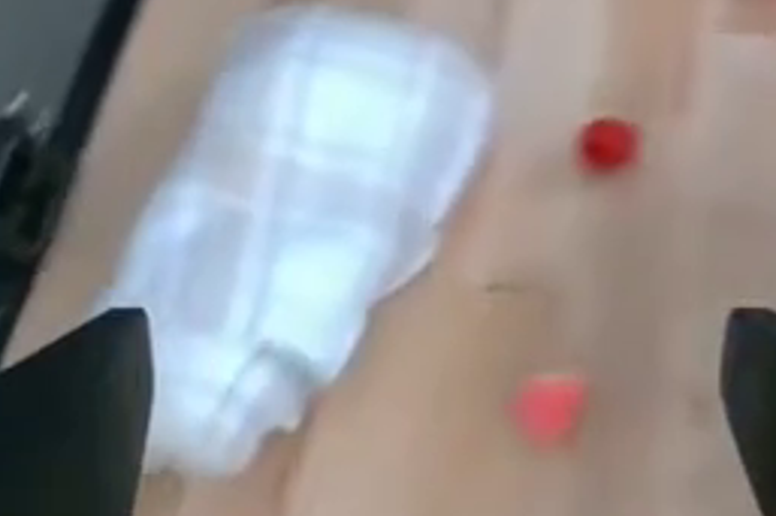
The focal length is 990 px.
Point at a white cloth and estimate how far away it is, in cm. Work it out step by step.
Position in the image: (312, 185)
Opposite edges: (161, 470), (400, 23)
Span in the image = sqrt((400 - 161)**2 + (470 - 23)**2) = 507 px
True span ~ 19.7 cm
Depth = focal length * true span / span in the image = 990 * 19.7 / 507 = 38.5 cm
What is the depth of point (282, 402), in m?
0.36
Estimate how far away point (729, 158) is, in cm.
41.5
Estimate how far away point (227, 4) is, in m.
0.48
